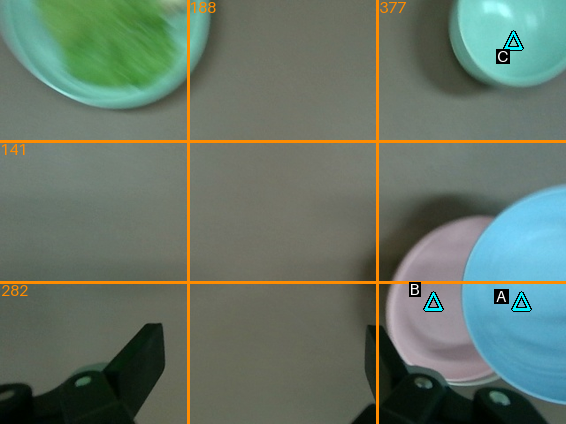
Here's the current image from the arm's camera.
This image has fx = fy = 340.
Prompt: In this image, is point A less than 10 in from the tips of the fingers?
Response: No

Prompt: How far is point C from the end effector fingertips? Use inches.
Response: About 16.3 in.

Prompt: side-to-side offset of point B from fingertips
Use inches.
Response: Around 7.2 in to the right.

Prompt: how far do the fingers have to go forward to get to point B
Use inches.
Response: 9.0 in along the approach axis.

